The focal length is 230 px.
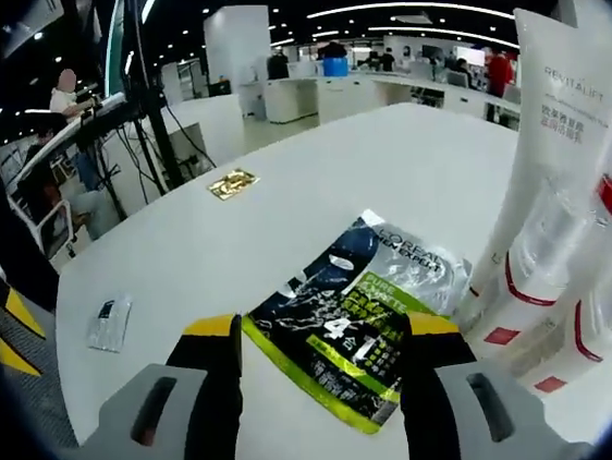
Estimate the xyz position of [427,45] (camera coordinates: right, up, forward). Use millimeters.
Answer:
(2639, 4065, 3323)

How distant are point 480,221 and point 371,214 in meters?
0.128

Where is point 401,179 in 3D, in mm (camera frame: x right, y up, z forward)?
(126, 66, 282)

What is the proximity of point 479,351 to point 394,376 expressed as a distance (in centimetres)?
5.1

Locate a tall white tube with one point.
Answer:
(551,122)

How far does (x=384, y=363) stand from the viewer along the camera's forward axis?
115 mm

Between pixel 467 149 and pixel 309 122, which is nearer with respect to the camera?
pixel 467 149

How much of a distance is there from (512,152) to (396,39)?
5605 millimetres

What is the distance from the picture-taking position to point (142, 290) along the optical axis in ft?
0.586

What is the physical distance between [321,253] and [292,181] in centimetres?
14.2

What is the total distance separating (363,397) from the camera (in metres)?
0.102

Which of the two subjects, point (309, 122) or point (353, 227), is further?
point (309, 122)

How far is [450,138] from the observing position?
0.407m

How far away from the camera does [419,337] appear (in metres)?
0.081

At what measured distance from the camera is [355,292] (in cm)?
15.7

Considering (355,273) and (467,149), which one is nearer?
(355,273)

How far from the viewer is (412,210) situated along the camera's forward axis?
0.230 meters

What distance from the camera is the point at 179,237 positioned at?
0.779 feet
